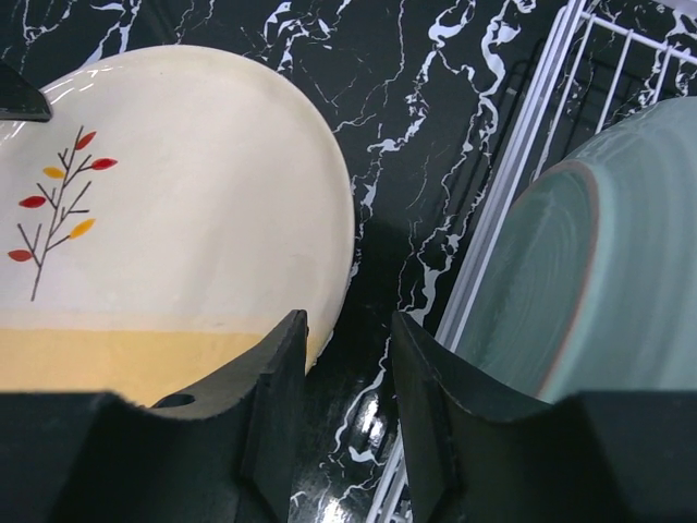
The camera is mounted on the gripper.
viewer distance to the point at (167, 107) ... 209 mm
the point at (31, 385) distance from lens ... 186 mm
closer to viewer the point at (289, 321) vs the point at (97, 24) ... The point at (289, 321)
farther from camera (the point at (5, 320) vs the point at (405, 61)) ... The point at (405, 61)
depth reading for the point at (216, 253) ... 196 mm
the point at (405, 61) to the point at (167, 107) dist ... 180 mm
